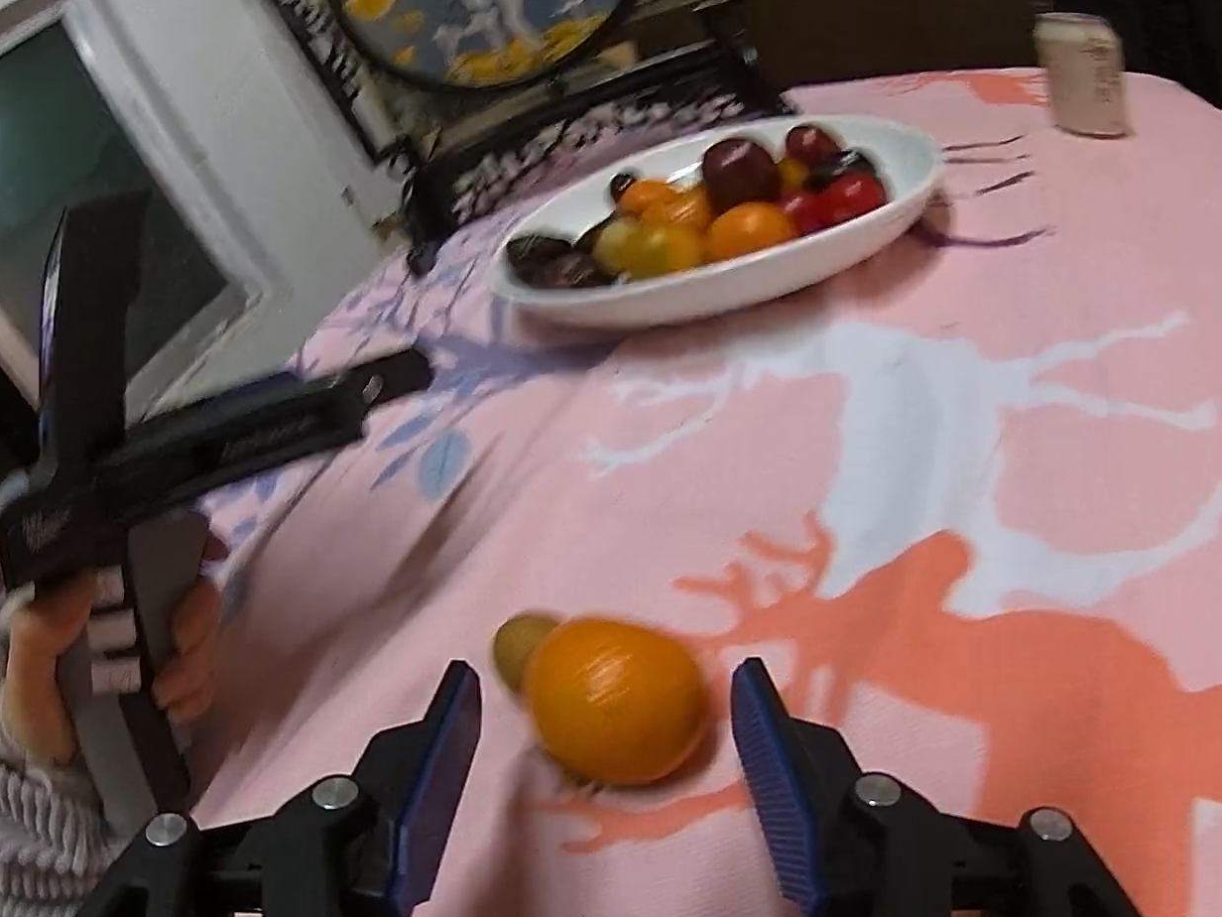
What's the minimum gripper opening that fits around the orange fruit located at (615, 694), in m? 0.040 meters.
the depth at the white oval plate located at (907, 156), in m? 0.263 meters.
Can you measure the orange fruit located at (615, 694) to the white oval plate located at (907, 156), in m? 0.319 meters.
